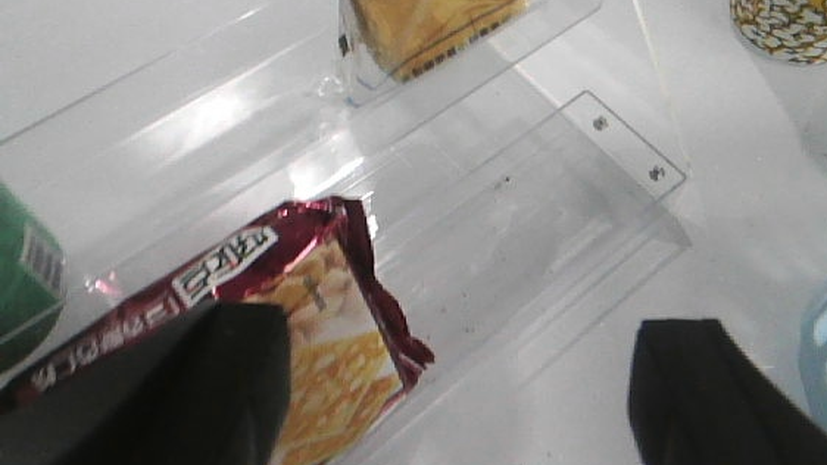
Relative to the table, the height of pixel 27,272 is 13.3 centimetres.
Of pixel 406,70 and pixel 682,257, pixel 682,257 is lower.
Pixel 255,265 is 12.7 centimetres above the table.
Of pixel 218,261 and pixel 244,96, pixel 218,261 is higher.
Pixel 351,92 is 11.8 centimetres above the table.
